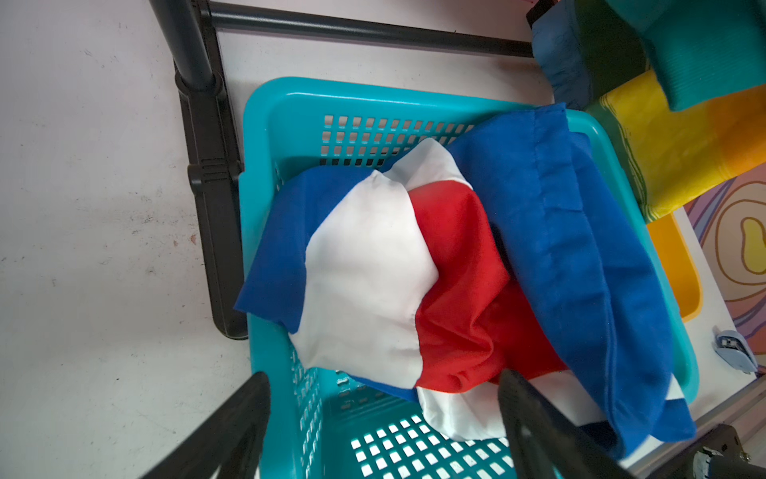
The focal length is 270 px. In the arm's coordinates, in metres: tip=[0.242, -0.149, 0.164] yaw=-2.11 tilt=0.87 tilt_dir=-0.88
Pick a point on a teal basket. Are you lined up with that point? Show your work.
Teal basket: pixel (282, 124)
Spot straight below the gripper: (345, 370)
Error right in the picture ≈ -0.049 m
Error up in the picture ≈ 0.142 m
Picture right, in the arm's axes = (cos(yaw), sin(yaw)) = (cos(-2.11), sin(-2.11)) = (-0.513, -0.858)
Picture up, in the arm's axes = (-sin(yaw), cos(yaw)) = (0.858, -0.513)
Move = error right × picture right + error up × picture up = -0.049 × (-0.513, -0.858) + 0.142 × (0.858, -0.513) = (0.147, -0.031) m
Goal = tip + move = (0.242, -0.149) + (0.147, -0.031) = (0.389, -0.180) m
Distance to move = √(0.147² + (-0.031)²) = 0.150 m
Lined up (within 0.02 m)? 0.150 ≥ 0.02, so no
